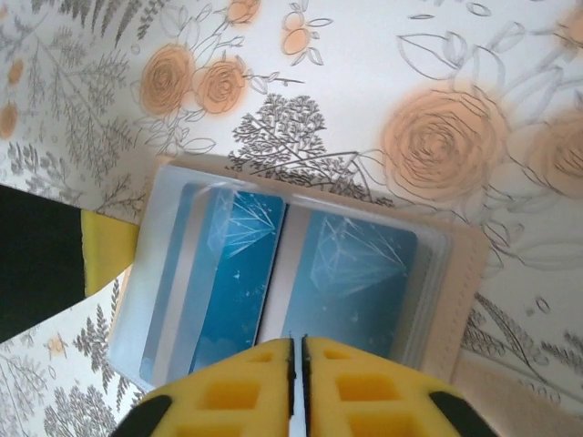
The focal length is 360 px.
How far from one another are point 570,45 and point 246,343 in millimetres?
143

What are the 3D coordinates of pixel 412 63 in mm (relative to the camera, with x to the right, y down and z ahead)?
(43, -57, 129)

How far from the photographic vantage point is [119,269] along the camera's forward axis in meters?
0.16

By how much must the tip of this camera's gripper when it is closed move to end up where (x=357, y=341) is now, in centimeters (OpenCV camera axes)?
(2.0, 0.5, 2.3)

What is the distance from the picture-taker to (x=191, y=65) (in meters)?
0.18

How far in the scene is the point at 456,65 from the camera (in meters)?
0.12

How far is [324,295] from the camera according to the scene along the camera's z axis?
121 mm

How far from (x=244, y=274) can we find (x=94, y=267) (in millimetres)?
62

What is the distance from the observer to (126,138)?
0.20 metres

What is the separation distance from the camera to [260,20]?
0.17m

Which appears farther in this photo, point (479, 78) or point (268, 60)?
point (268, 60)

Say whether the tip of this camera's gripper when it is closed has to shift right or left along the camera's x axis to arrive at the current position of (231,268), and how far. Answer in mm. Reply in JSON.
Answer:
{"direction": "left", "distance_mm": 25}

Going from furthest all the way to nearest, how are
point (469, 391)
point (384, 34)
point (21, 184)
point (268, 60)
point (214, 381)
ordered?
point (21, 184)
point (268, 60)
point (384, 34)
point (469, 391)
point (214, 381)

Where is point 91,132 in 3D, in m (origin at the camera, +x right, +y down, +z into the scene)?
(-0.127, -0.054, 0.221)

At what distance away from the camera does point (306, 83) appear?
0.15 m

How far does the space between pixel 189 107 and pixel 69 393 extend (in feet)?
0.59

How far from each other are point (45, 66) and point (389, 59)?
0.834 feet

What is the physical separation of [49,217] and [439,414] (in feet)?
0.45

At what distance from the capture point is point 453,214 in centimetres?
11.8

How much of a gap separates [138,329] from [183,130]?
99 mm

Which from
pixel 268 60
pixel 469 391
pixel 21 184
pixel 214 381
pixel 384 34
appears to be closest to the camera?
pixel 214 381

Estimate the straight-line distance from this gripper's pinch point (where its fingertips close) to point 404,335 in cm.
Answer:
4.1

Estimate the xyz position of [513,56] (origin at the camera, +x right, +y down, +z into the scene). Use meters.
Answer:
(0.071, -0.052, 0.114)

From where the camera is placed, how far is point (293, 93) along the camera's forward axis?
0.499ft

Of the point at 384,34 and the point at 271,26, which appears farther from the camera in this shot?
the point at 271,26

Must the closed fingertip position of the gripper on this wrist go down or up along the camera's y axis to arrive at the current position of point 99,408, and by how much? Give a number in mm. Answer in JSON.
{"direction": "down", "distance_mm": 70}

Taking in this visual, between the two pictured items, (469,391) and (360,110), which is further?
(360,110)
